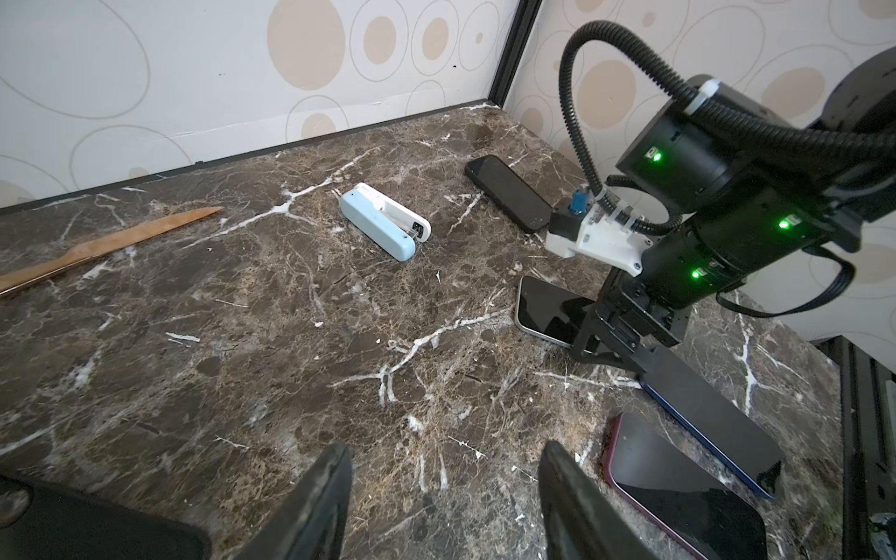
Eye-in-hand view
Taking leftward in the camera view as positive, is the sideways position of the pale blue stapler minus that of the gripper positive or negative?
positive
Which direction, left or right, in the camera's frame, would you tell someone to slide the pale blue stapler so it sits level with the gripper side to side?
right
